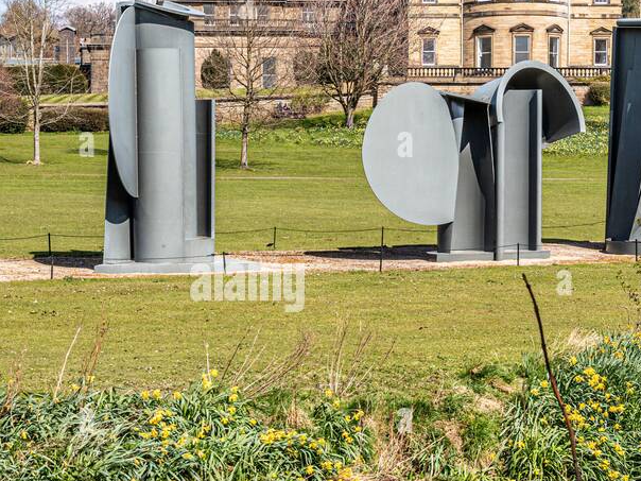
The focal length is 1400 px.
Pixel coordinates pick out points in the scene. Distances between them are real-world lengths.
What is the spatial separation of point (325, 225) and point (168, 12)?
989 centimetres

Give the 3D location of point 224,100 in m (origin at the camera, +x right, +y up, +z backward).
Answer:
(-3.75, 5.45, -54.86)

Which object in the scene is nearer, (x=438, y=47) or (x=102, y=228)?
(x=102, y=228)

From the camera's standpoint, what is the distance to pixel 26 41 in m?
54.0

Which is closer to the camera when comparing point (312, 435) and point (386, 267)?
point (312, 435)

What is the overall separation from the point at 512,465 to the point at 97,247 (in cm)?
1523

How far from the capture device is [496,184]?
77.3 ft

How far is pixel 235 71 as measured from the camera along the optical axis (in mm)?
55271

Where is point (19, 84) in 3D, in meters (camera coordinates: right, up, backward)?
(-14.10, 7.31, -65.54)

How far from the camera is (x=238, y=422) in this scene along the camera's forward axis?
415 inches

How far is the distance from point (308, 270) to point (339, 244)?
446 cm

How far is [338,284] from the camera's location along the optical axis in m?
20.3

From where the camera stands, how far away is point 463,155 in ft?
78.1

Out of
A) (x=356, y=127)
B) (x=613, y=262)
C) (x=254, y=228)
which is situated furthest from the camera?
(x=356, y=127)

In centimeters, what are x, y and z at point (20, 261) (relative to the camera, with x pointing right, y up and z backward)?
(-484, -34, -2241)

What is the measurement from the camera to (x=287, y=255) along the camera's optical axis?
23867 millimetres

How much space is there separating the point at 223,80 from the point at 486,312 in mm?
49725

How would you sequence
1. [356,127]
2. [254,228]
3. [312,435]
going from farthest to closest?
[356,127]
[254,228]
[312,435]

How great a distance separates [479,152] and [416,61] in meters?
54.3

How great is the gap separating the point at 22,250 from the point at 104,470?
15.4 meters

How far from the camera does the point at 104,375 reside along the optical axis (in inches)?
503

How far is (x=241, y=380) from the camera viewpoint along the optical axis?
11.6 m

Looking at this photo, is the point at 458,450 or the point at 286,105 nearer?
the point at 458,450
